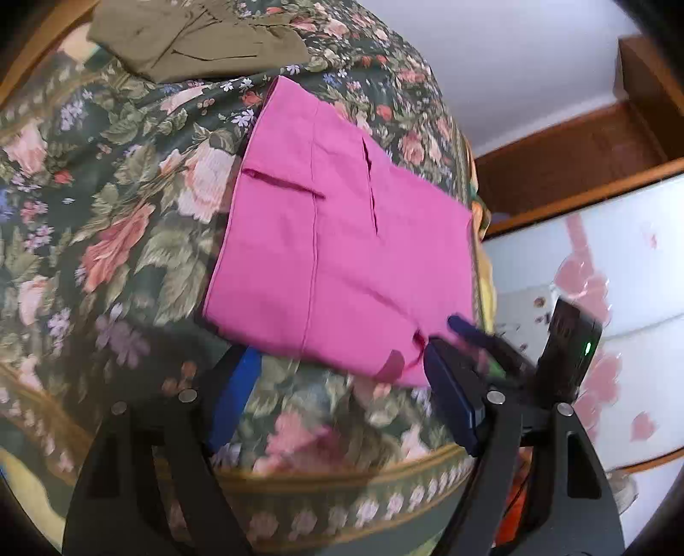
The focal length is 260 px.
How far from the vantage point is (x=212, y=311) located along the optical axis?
0.098 m

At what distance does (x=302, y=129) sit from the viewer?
0.160 meters

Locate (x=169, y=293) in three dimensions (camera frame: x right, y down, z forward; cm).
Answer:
(-7.6, 0.8, 9.7)

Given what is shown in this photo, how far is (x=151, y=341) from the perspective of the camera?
0.083 meters

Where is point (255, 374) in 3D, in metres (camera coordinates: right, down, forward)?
(-0.035, 0.040, 0.097)

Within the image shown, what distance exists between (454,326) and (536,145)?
236.2cm

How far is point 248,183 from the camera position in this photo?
12.6cm

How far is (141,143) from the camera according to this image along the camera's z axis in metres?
0.129

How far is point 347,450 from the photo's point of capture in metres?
0.108

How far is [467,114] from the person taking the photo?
5.372 ft

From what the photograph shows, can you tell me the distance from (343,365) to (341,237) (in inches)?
2.79

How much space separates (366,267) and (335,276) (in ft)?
0.089

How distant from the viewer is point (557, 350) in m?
0.158

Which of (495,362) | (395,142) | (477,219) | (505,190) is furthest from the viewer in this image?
(505,190)

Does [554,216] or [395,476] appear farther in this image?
[554,216]

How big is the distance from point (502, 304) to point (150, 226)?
1.261 meters

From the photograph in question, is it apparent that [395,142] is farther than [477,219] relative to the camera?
No

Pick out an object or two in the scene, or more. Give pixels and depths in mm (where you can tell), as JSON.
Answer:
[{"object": "floral bedspread", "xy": [107, 205]}, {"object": "olive garment", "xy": [193, 38]}, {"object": "pink pants", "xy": [342, 239], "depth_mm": 151}]
